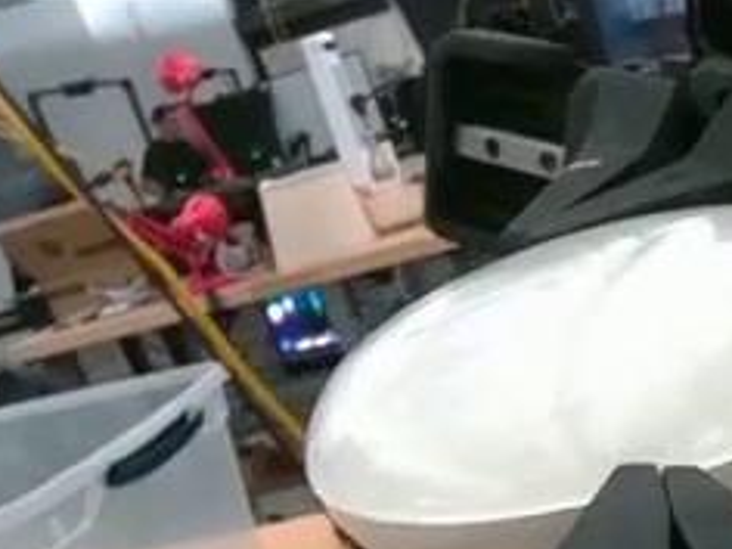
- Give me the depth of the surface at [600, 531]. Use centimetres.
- The surface at [600, 531] sits about 8.2 cm away.
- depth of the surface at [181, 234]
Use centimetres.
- Roughly 255.0 cm.
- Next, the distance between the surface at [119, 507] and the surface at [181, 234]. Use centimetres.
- Around 171.3 cm, point to point.
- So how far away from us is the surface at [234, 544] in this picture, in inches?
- Somewhere near 40.7 in.
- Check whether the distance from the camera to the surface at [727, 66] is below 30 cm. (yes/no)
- Yes
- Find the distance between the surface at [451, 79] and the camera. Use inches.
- It's 11.5 in away.
